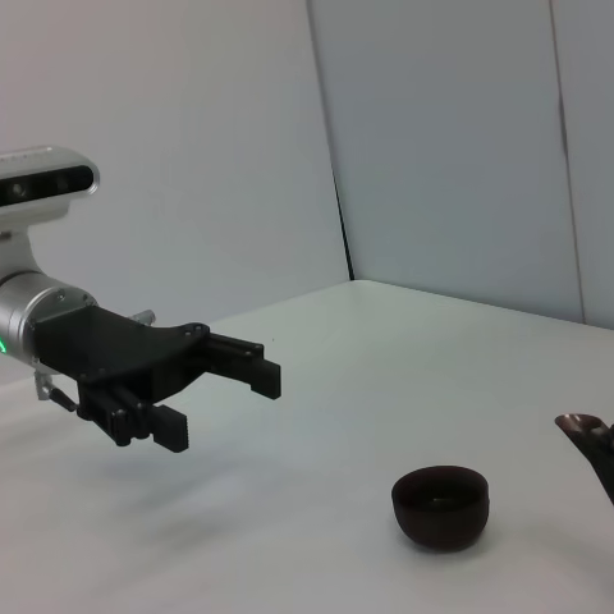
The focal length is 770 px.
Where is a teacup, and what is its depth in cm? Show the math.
Location: (440, 508)
Endpoints: (394, 509), (489, 509)
Apparent span = 489 − 394 = 95 px
Real span ≈ 4.8 cm
Distance from the camera = focal length × real span ÷ apparent span = 770 × 4.8 ÷ 95 = 38.9 cm
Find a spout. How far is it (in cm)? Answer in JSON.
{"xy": [613, 448], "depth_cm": 31.7}
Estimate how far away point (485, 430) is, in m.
0.546
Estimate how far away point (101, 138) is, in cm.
88.5
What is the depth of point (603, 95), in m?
0.640
